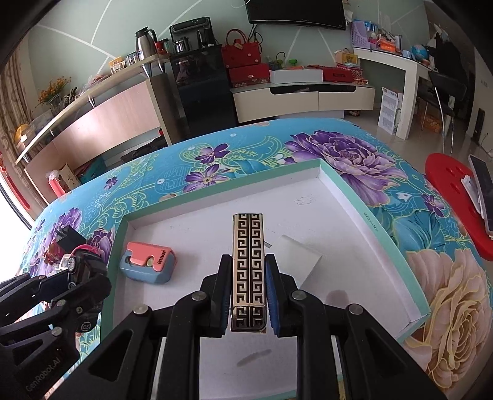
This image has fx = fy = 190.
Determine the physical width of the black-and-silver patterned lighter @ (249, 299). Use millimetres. 18 millimetres
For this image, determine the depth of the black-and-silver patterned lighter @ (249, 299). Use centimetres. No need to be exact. 10 centimetres
